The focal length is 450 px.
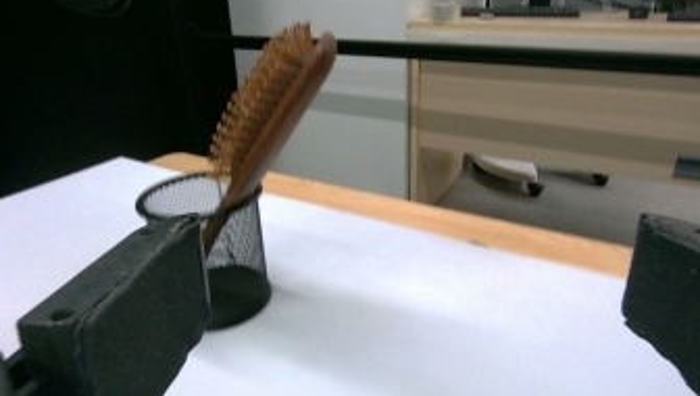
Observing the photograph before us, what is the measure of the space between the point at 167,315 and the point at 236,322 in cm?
28.6

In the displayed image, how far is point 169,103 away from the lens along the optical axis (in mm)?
1641

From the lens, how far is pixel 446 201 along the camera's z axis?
189.8 centimetres

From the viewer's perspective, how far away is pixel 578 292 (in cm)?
36.3

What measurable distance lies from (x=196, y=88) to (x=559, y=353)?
1.499 m

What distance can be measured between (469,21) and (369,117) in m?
0.466

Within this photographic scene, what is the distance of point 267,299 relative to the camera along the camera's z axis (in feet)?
1.227

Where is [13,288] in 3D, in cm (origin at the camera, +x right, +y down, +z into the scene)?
(-29.4, 8.0, 40.9)

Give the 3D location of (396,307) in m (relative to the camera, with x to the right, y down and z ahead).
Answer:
(0.038, 0.087, 0.359)

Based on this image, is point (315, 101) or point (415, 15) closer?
point (415, 15)

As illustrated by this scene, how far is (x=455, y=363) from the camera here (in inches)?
11.87

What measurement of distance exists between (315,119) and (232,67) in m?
0.355

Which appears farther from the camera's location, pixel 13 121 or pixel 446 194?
pixel 446 194

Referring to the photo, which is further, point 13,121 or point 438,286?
point 13,121

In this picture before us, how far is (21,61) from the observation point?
1.294 metres

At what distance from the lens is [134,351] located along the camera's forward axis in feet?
0.229

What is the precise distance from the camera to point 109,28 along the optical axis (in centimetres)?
147.1

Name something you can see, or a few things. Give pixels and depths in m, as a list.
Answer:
- cup [221,242]: 0.325 m
